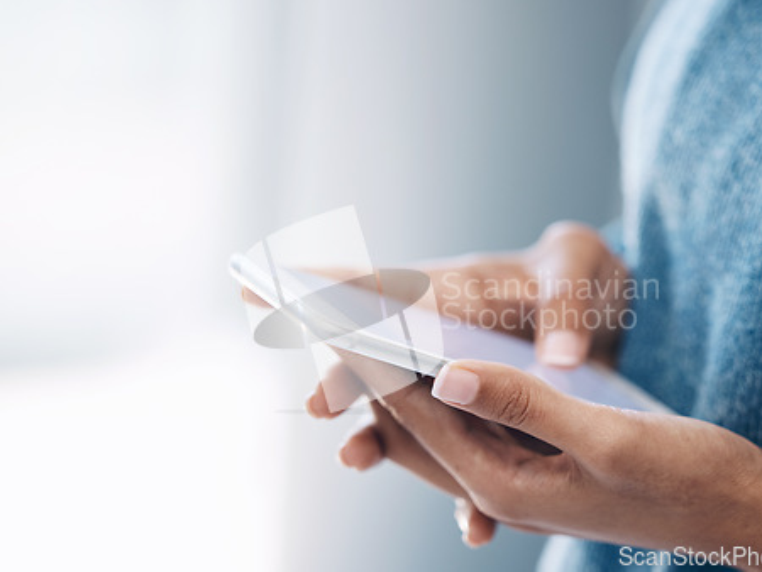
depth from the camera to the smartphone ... 290 mm
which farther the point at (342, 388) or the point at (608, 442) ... The point at (342, 388)
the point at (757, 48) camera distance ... 378 mm
